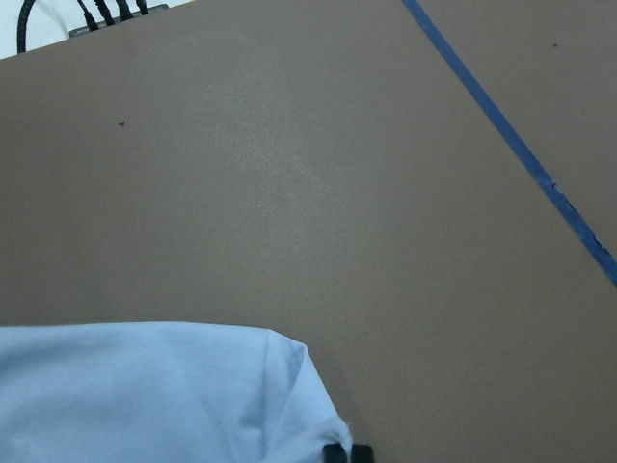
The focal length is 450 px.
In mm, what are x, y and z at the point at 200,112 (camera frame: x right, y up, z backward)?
(-68, 73, -276)

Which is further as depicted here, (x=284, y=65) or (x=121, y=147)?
(x=284, y=65)

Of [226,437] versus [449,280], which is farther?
[449,280]

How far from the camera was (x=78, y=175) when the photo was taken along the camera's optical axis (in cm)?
25.3

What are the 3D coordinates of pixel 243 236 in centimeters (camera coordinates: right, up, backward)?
(-3.6, -0.4, -24.4)

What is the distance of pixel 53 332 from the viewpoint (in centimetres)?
21.7

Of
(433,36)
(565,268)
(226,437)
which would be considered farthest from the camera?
(433,36)

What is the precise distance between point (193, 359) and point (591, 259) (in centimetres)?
22.3

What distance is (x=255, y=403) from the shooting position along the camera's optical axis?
0.210 m

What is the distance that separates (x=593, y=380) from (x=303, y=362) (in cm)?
14.7

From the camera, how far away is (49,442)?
19.8cm

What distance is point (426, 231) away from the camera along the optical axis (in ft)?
0.830

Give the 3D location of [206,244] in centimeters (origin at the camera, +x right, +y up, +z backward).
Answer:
(-5.6, -0.8, -24.1)

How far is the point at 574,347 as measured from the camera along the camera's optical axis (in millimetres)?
231

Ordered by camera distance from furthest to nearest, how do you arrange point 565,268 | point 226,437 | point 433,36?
point 433,36 → point 565,268 → point 226,437

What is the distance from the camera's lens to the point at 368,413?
212 mm

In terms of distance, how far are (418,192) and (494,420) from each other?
0.413ft

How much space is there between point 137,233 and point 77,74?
0.120 metres

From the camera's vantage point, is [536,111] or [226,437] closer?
[226,437]

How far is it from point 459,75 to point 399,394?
0.211m

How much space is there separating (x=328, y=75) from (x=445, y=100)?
79mm

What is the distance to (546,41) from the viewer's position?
31.8 centimetres

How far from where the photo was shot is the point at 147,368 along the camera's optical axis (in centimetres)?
21.3
